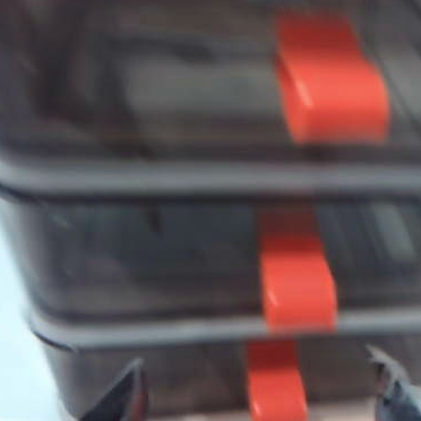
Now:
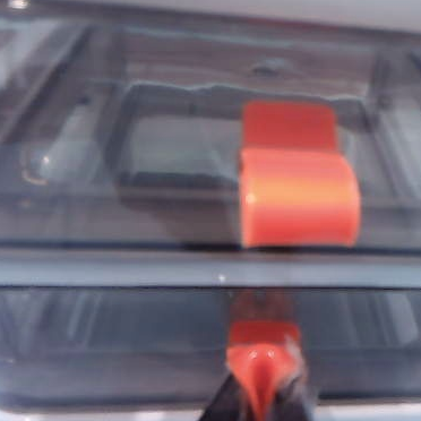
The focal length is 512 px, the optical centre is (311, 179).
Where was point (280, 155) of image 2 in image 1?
[311, 61]
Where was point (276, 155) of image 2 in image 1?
[308, 61]
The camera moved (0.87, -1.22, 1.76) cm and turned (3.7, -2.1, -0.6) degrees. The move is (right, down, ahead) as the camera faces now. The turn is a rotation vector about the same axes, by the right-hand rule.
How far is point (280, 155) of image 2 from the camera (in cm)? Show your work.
Match in image 1: (311, 61)
Lens distortion: small
Corrected for the turn = (311, 61) rotated by (-3.7, 2.1, 0.6) degrees = (331, 95)
Disparity in y = 95 - 155 = -60 px
Pixels from centre = 95 - 179 = -84 px
Depth = (focal length × move down - pixels from centre × move ahead) / disparity = (512 × (-1.22) - (-84) × 1.76) / (-60) = (-624.64 - (-147.84)) / (-60) = -476.8 / (-60) = 7.9 cm
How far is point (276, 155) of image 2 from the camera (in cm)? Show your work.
Match in image 1: (308, 61)
Lens distortion: small
Corrected for the turn = (308, 61) rotated by (-3.7, 2.1, 0.6) degrees = (328, 95)
Disparity in y = 95 - 155 = -60 px
Pixels from centre = 95 - 179 = -84 px
Depth = (focal length × move down - pixels from centre × move ahead) / disparity = (512 × (-1.22) - (-84) × 1.76) / (-60) = (-624.64 - (-147.84)) / (-60) = -476.8 / (-60) = 7.9 cm
